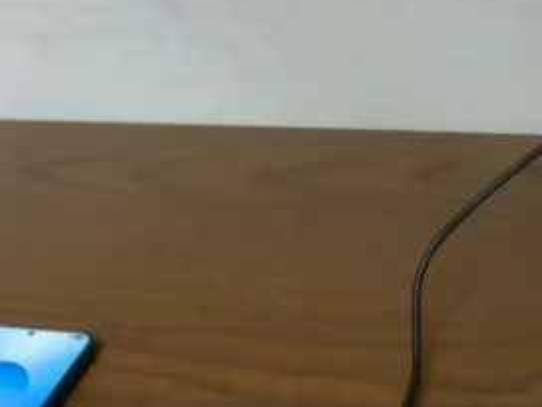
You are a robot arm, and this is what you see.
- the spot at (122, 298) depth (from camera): 0.407 metres
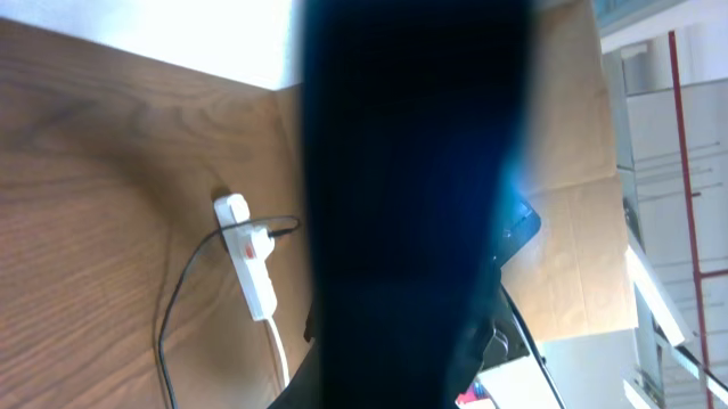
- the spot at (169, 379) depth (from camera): 0.403 metres
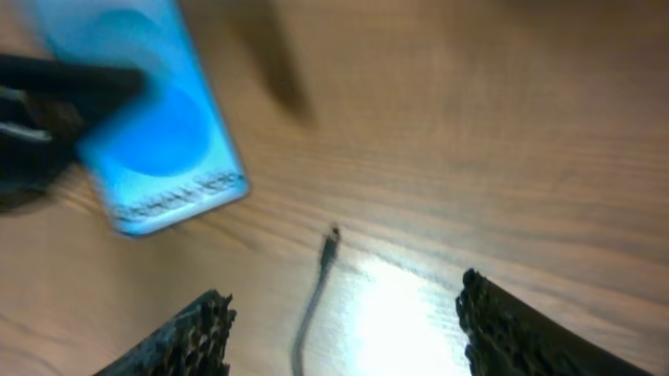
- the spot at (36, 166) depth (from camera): 0.158 metres
